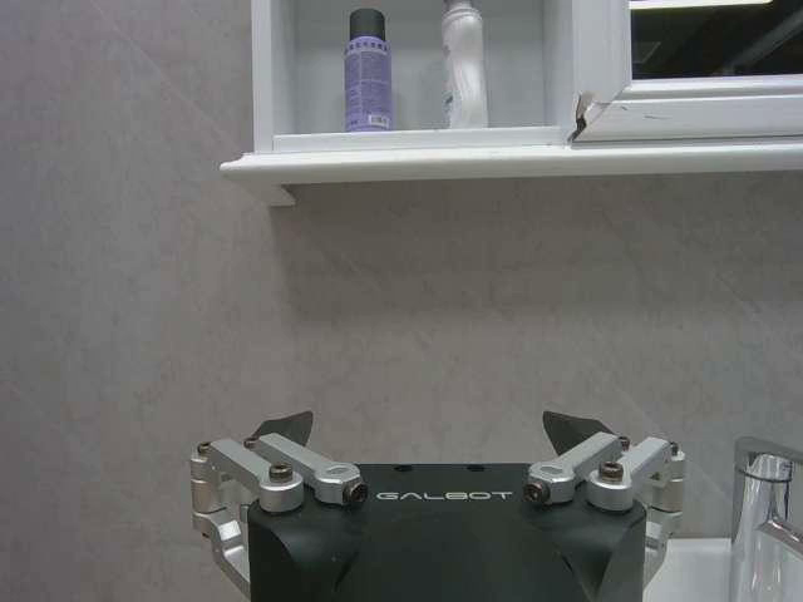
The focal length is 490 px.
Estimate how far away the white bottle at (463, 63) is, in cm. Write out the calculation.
Real size ≈ 3.6 cm
Opposite edges: (445, 65), (484, 62)
Size in the image = √((484 - 445)² + (65 - 62)²) = 39 px
Depth = focal length · real size / size in the image = 490 · 3.6 / 39 = 45.2 cm
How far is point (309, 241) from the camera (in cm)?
53.3
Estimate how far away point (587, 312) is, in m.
0.523
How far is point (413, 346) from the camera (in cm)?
53.0
